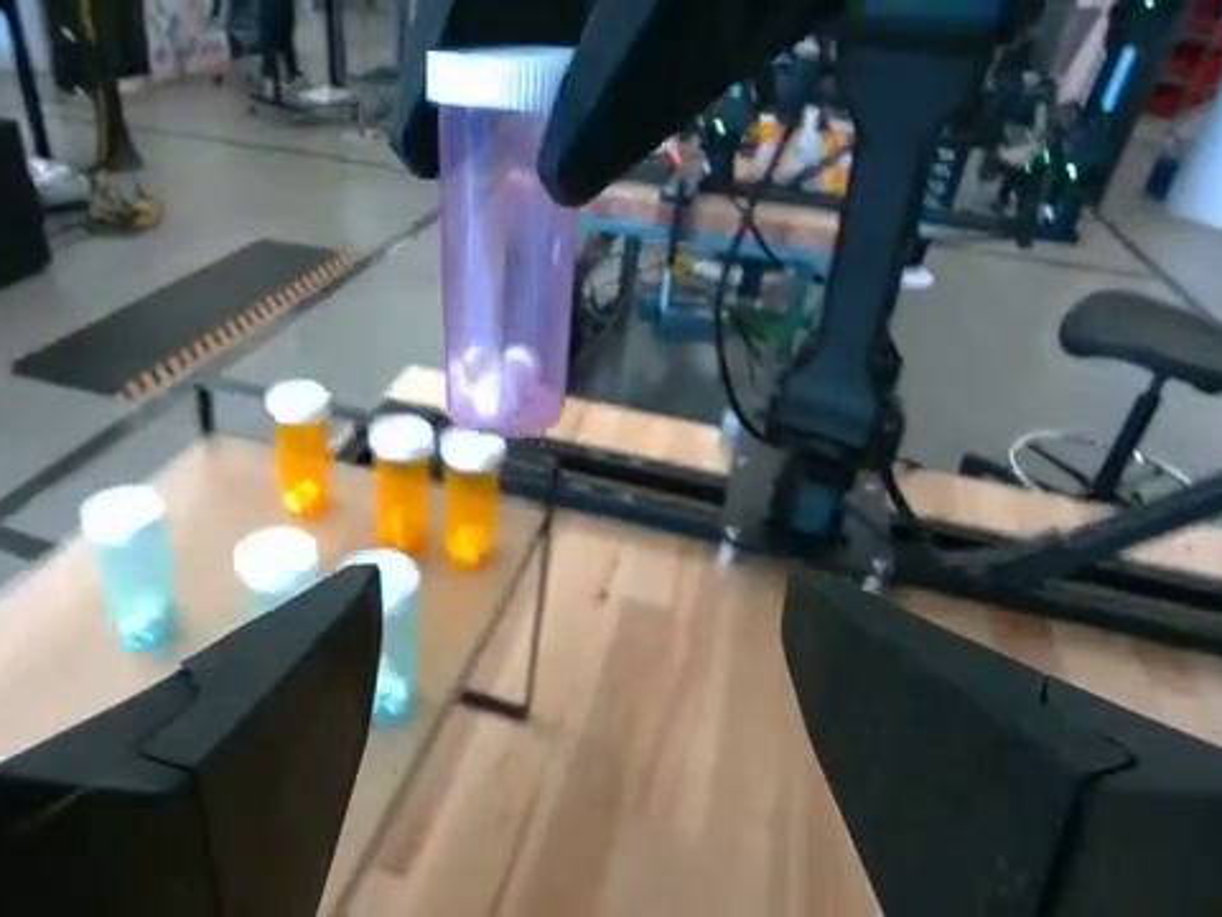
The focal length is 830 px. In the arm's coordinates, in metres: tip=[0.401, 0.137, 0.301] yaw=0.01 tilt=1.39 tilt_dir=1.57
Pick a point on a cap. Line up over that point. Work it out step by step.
Cap: at (492, 80)
Going straight down, the gripper lands: below the picture
Error right in the picture ≈ -0.018 m
Error up in the picture ≈ 0.042 m
Picture right, in the arm's axes = (cos(yaw), sin(yaw)) = (cos(0.01), sin(0.01)) = (1.000, 0.010)
Picture up, in the arm's axes = (-sin(yaw), cos(yaw)) = (-0.010, 1.000)
Move = error right × picture right + error up × picture up = -0.018 × (1.000, 0.010) + 0.042 × (-0.010, 1.000) = (-0.018, 0.042) m
Goal = tip + move = (0.401, 0.137) + (-0.018, 0.042) = (0.383, 0.179) m
Distance to move = √((-0.018)² + 0.042²) = 0.046 m
Lined up already (within 0.02 m)? 0.046 ≥ 0.02, so no
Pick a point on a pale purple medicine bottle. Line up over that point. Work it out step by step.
Pale purple medicine bottle: at (500, 284)
Going straight down, the gripper lands: below the picture
Error right in the picture ≈ -0.016 m
Error up in the picture ≈ 0.044 m
Picture right, in the arm's axes = (cos(yaw), sin(yaw)) = (cos(0.01), sin(0.01)) = (1.000, 0.010)
Picture up, in the arm's axes = (-sin(yaw), cos(yaw)) = (-0.010, 1.000)
Move = error right × picture right + error up × picture up = -0.016 × (1.000, 0.010) + 0.044 × (-0.010, 1.000) = (-0.016, 0.044) m
Goal = tip + move = (0.401, 0.137) + (-0.016, 0.044) = (0.385, 0.181) m
Distance to move = √((-0.016)² + 0.044²) = 0.047 m
Lined up already (within 0.02 m)? 0.047 ≥ 0.02, so no
